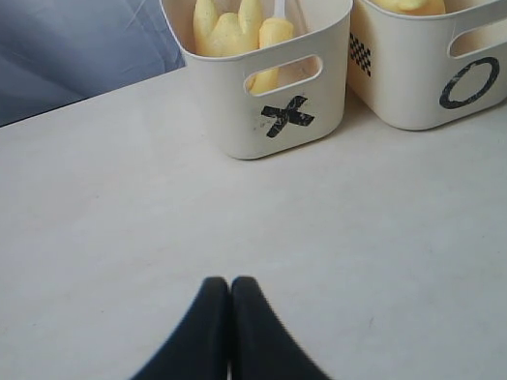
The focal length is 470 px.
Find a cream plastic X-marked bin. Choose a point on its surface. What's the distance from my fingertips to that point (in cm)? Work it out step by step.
Where the fingertips would meet: pixel (232, 309), depth ~ 12.0 cm
Cream plastic X-marked bin: pixel (250, 127), depth ~ 50.0 cm
Ahead = object depth - fingertip depth = 50.0 - 12.0 = 38.0 cm
Right of the fingertips ~ 2.4 cm
Down from the fingertips ~ -9.0 cm
Distance = sqrt(ahead**2 + right**2 + down**2) = sqrt(38.0**2 + 2.4**2 + (-9.0)**2) = 39.1 cm
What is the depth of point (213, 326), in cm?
9.0
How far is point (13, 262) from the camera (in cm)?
50.5
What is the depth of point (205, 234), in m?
0.483
